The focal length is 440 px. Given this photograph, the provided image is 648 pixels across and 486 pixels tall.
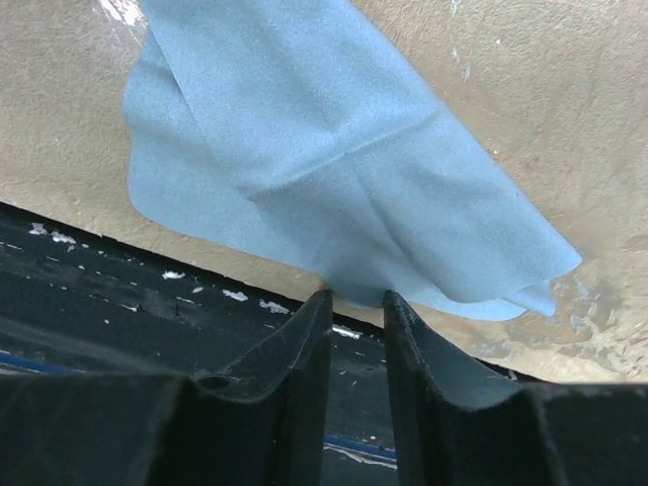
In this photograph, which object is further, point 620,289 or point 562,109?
point 620,289

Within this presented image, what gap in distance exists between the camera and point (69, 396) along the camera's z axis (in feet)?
0.112

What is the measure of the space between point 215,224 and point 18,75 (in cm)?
6.0

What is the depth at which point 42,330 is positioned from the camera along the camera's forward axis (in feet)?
0.525

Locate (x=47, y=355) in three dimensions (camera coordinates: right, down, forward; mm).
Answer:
(-100, 41, 166)

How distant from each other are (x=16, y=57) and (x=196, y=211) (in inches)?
2.18

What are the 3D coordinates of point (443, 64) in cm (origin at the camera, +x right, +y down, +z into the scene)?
(3.0, -4.4, 10.7)

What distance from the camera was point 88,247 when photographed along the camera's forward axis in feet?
0.464

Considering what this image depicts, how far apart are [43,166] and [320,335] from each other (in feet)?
0.301

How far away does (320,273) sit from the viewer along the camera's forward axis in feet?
0.469

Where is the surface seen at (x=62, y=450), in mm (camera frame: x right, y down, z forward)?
(-18, 14, 32)

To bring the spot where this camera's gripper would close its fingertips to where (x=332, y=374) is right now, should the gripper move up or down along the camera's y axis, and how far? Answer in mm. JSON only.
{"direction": "down", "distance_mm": 22}

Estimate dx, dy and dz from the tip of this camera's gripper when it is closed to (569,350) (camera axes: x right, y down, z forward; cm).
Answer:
(8.3, 1.3, 1.2)

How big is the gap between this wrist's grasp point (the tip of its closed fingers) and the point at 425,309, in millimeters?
25

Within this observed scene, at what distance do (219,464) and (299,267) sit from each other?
0.327 feet

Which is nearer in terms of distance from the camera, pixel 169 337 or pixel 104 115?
pixel 104 115

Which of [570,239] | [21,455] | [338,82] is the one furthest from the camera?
[570,239]

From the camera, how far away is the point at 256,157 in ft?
0.378

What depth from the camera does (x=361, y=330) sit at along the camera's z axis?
156mm

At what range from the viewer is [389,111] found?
4.16 inches

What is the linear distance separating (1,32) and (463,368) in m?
0.129

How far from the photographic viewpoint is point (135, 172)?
5.05 inches

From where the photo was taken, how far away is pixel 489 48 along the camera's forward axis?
104mm

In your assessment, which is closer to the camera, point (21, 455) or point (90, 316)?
point (21, 455)

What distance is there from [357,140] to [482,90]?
1.37 inches

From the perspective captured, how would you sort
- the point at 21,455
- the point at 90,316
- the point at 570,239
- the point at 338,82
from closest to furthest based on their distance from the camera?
the point at 21,455, the point at 338,82, the point at 570,239, the point at 90,316

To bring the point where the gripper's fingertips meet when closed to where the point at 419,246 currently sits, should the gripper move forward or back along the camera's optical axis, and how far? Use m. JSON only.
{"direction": "back", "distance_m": 0.022}
